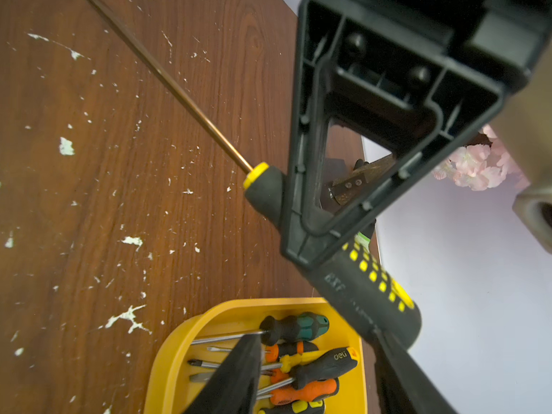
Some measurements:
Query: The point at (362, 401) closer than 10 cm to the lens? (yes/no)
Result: No
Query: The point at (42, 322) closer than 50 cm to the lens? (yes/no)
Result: Yes
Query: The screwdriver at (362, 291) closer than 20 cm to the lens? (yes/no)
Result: Yes
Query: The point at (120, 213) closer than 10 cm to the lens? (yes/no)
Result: No
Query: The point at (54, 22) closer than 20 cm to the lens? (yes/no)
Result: No
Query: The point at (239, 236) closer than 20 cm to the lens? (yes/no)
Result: No
